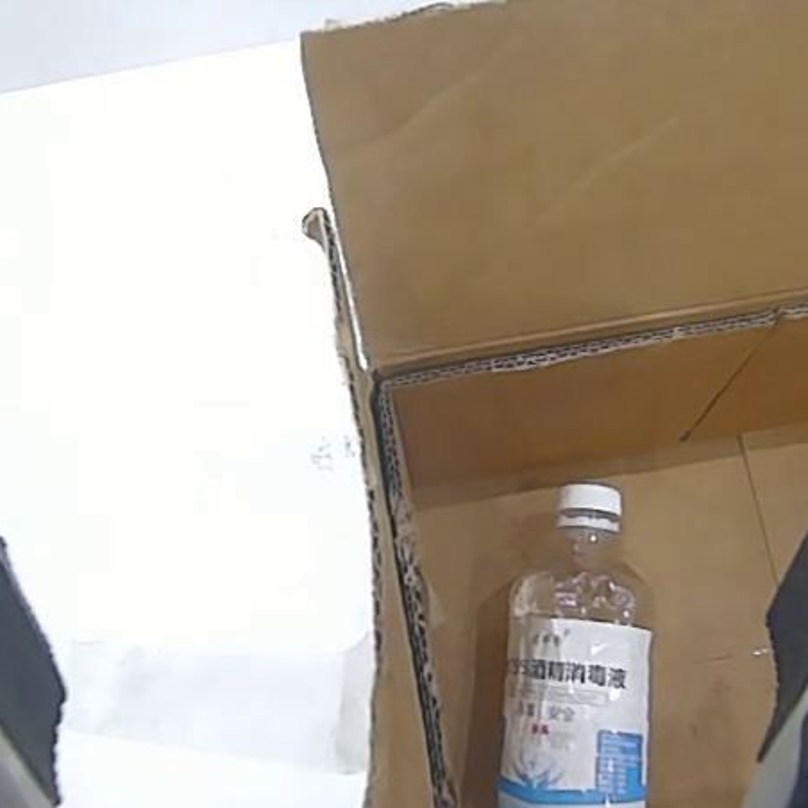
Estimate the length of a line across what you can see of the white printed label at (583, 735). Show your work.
Physical size ≈ 5.9 cm
Edges: (505, 729), (648, 740)
Size in pixels = √((648 - 505)² + (740 - 729)²) = 143 px
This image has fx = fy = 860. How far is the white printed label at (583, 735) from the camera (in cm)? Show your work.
Depth = focal length · physical size / size in pixels = 860 · 5.9 / 143 = 35.5 cm
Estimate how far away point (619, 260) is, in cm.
28.6
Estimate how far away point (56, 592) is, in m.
0.453
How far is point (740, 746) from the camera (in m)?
0.408
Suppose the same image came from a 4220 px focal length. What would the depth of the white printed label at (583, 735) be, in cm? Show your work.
Depth = focal length · physical size / size in pixels = 4220 · 5.9 / 143 = 174.1 cm
